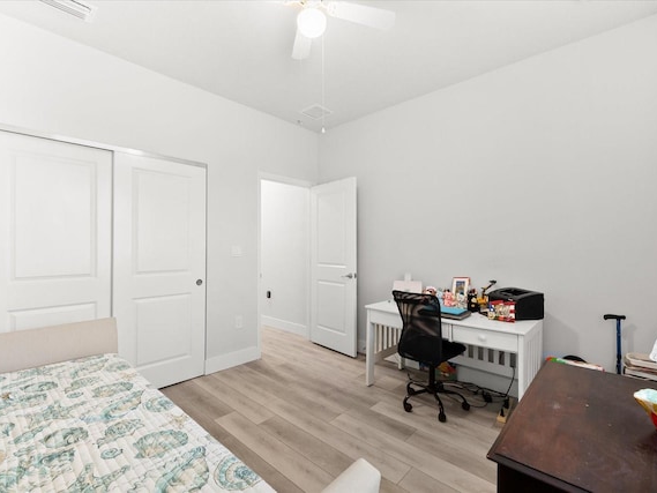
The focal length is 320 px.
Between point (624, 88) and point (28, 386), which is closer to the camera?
point (28, 386)

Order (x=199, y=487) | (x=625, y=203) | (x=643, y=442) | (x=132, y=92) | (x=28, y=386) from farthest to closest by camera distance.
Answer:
(x=132, y=92) > (x=625, y=203) > (x=28, y=386) > (x=199, y=487) > (x=643, y=442)

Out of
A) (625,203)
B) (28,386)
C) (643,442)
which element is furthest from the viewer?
(625,203)

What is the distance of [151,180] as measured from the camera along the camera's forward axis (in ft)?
9.70

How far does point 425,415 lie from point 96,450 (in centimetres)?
206

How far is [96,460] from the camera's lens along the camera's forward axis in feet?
3.66

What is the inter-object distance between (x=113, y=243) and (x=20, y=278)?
61 centimetres

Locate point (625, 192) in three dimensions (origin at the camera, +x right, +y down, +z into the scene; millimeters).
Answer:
(2101, -384, 2200)

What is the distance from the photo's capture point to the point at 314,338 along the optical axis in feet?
13.6

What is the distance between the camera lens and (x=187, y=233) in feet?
10.4

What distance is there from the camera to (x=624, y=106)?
7.22ft

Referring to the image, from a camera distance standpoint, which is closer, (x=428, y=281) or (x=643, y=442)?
(x=643, y=442)

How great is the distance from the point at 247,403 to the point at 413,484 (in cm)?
145

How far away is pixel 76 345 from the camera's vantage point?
7.18 ft

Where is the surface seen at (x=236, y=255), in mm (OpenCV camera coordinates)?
(-991, 99, 3508)

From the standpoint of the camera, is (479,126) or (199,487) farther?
(479,126)

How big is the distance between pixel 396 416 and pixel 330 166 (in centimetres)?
299

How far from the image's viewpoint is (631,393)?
1.06 meters

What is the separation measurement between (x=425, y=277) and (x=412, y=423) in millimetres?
1412

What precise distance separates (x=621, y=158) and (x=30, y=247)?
14.0 feet

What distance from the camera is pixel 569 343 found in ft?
7.92

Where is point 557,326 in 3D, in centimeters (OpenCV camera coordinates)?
(180, 63, 247)

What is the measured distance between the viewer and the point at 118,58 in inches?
108
